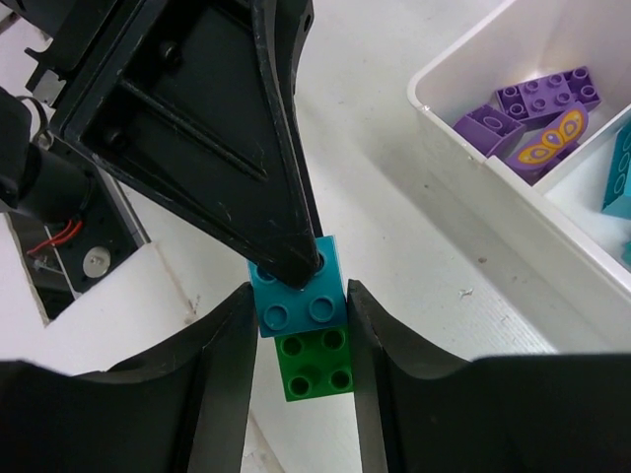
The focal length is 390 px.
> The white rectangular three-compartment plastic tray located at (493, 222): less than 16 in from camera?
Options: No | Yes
Yes
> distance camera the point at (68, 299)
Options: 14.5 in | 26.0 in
14.5 in
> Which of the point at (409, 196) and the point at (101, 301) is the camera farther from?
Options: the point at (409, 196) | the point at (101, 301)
the point at (101, 301)
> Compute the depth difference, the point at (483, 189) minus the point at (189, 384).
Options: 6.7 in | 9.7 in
6.7 in
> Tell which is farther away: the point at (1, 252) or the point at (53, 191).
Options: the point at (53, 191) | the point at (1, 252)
the point at (1, 252)
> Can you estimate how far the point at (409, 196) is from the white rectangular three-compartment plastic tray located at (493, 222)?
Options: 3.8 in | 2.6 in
2.6 in
